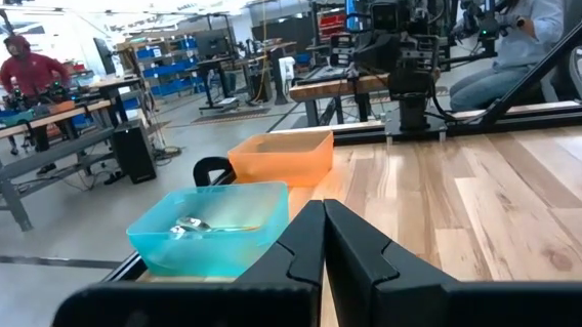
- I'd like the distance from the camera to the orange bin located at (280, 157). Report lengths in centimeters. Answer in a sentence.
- The depth of the orange bin located at (280, 157) is 58.5 cm.
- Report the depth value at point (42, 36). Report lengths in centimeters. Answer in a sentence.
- From the viewpoint of this photo, point (42, 36) is 463.6 cm away.
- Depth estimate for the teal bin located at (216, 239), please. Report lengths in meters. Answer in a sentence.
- The camera sees the teal bin located at (216, 239) at a depth of 0.371 m.
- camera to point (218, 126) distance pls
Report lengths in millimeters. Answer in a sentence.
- Measured from the camera, point (218, 126) is 4923 mm away.
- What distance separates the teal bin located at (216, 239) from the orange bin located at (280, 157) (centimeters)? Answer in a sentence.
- The teal bin located at (216, 239) and the orange bin located at (280, 157) sit about 24.3 cm from each other.
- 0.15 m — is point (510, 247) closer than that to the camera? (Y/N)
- N
